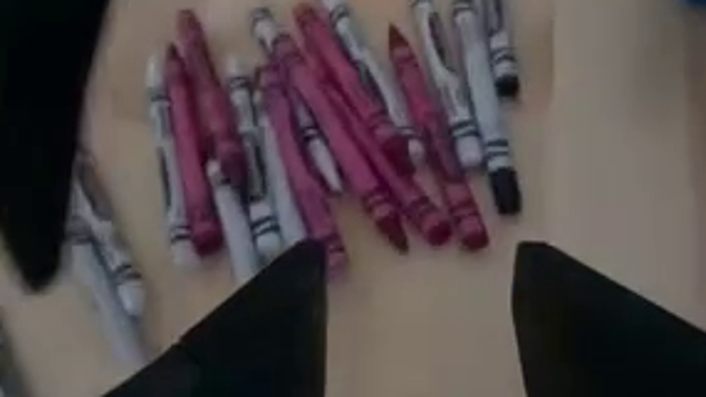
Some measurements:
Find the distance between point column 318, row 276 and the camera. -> Around 3.8 inches
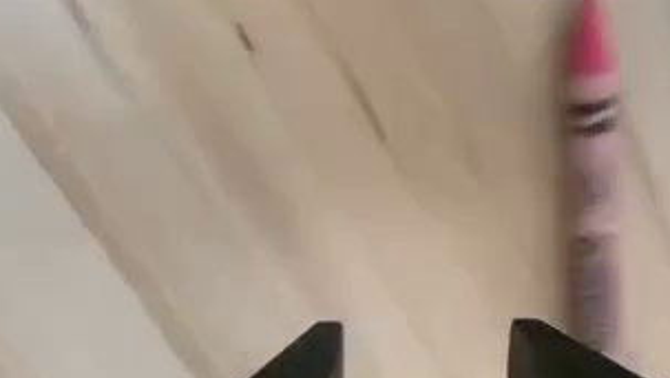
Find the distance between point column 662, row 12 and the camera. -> Around 5.2 inches
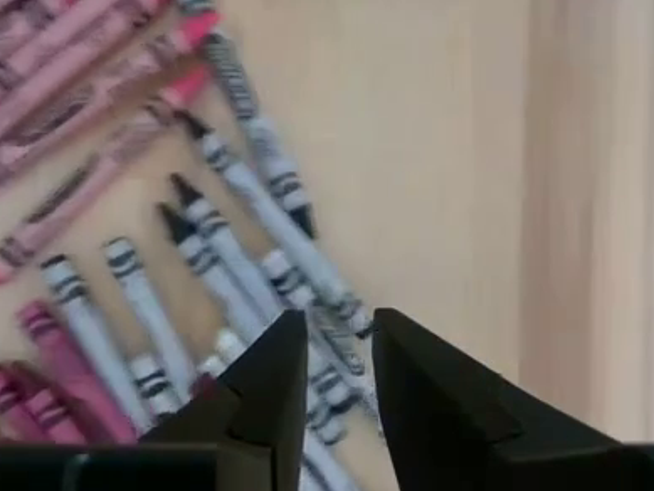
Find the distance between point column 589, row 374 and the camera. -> Around 7.7 inches
